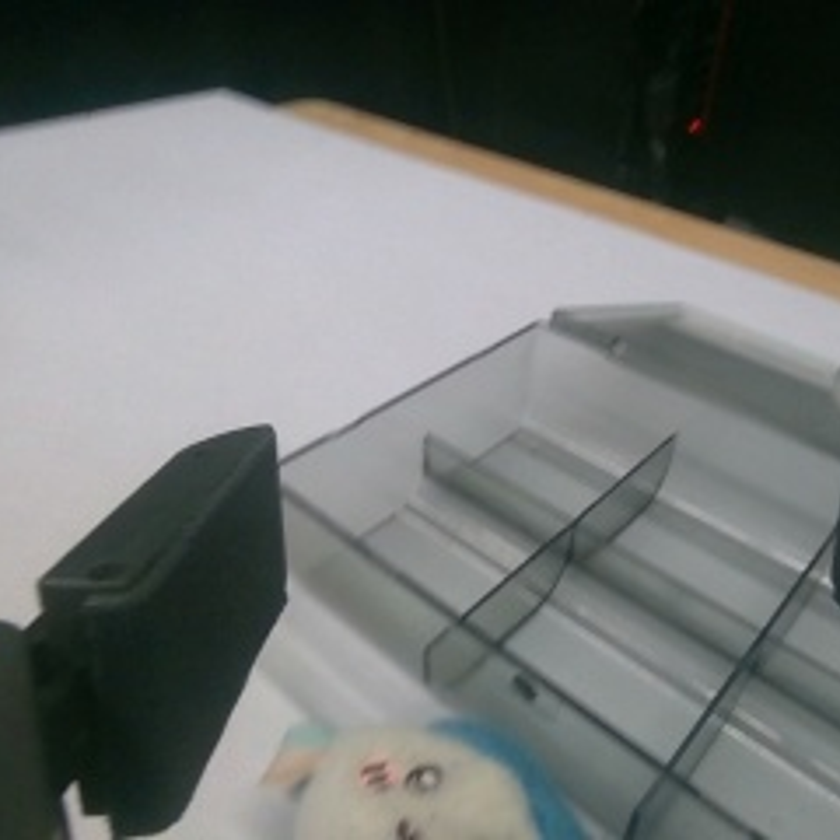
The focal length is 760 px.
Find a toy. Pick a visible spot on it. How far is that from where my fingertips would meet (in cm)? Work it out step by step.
Where the fingertips would meet: at (535, 464), depth ≈ 11.2 cm
Toy: at (400, 782), depth ≈ 17.2 cm
Ahead = object depth - fingertip depth = 17.2 - 11.2 = 6.0 cm
Right of the fingertips ≈ -2.6 cm
Down from the fingertips ≈ 7.6 cm
Distance = √(ahead² + right² + down²) = √(6.0² + (-2.6)² + 7.6²) = 10.0 cm
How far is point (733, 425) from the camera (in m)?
0.24
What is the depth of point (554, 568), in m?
0.22
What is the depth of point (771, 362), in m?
0.34
